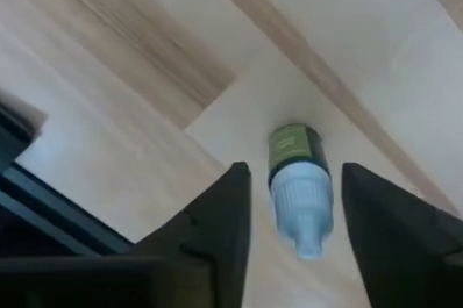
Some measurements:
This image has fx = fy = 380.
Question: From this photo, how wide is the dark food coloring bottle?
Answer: 1.7 centimeters

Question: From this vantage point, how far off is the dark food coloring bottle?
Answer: 10.4 centimeters

